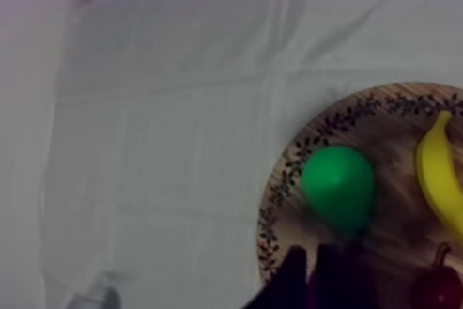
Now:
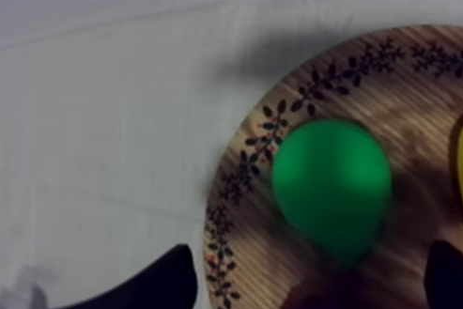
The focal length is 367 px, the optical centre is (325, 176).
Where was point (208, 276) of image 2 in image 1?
[260, 257]
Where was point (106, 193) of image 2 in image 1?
[182, 207]
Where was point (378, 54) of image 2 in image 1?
[365, 104]
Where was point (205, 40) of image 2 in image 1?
[255, 100]
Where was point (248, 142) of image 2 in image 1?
[287, 164]
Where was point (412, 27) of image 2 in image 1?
[386, 85]
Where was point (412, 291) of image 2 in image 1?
[397, 257]
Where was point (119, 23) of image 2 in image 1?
[190, 87]
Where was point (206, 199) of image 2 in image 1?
[258, 204]
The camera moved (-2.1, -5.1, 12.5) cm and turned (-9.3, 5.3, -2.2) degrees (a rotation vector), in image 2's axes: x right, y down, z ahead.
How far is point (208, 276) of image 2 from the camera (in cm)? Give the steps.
In image 1: (260, 257)
Lens distortion: too large to triangulate
Depth by eye ≈ 24.7 cm
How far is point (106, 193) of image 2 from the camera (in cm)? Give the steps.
In image 1: (182, 207)
Lens distortion: too large to triangulate
Depth by eye ≈ 27.6 cm
